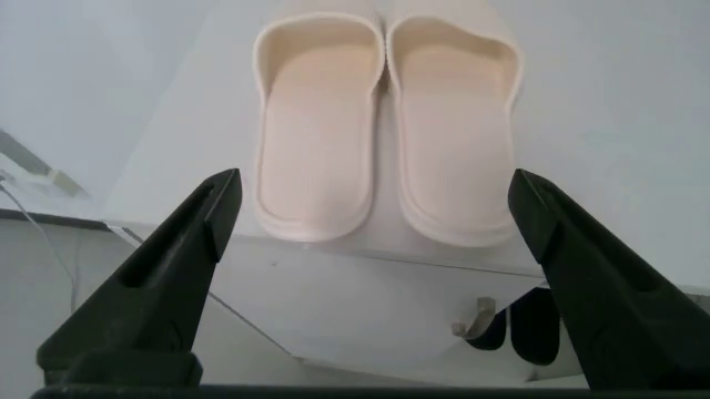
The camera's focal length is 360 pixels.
Operator: What is the depth value of the spot at (630, 175)?
Robot: approx. 0.24 meters
Operator: Does the spot at (524, 22) or the spot at (697, 187) sit farther from the camera?
Robot: the spot at (524, 22)
Operator: The spot at (524, 22) and the spot at (656, 155): distance?
Robot: approx. 0.15 meters
